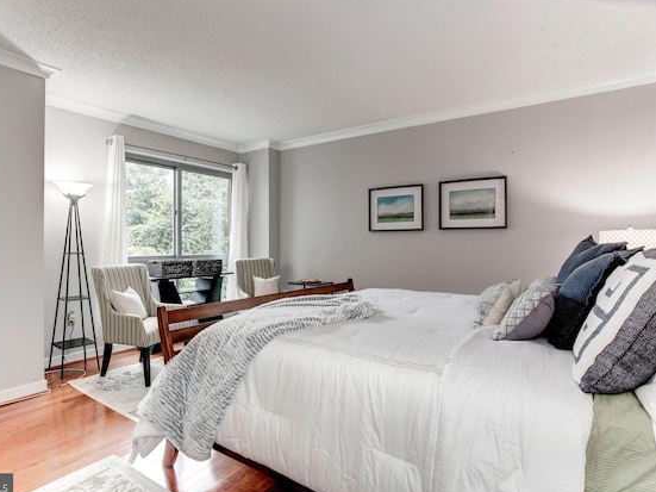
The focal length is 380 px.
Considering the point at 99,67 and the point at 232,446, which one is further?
the point at 99,67

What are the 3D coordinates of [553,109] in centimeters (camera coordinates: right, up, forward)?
(205, 125, 358)

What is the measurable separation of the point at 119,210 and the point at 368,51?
291cm

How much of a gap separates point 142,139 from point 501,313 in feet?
13.4

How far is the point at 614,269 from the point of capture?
1551mm

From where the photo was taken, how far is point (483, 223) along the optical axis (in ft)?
12.8

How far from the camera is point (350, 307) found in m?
2.03

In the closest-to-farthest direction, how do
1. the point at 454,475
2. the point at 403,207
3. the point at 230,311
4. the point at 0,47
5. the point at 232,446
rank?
the point at 454,475 < the point at 232,446 < the point at 230,311 < the point at 0,47 < the point at 403,207

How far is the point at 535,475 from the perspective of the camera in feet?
3.58

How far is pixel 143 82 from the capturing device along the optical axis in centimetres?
322

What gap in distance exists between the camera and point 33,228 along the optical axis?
2942 millimetres

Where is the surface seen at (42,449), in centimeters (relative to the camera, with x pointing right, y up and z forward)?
(-163, -116, 211)

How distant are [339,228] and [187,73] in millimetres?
2505

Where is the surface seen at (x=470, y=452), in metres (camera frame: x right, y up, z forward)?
(0.43, -0.62, 1.18)

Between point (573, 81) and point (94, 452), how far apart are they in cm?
441

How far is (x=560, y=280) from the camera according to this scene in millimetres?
2199

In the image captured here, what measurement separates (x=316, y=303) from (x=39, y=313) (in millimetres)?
2416

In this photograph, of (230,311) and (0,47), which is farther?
(0,47)

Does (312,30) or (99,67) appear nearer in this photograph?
(312,30)

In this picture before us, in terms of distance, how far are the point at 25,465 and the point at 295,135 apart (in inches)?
161

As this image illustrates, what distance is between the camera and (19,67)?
111 inches

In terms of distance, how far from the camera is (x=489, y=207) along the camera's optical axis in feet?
12.7

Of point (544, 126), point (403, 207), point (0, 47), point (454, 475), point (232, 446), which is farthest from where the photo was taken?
point (403, 207)
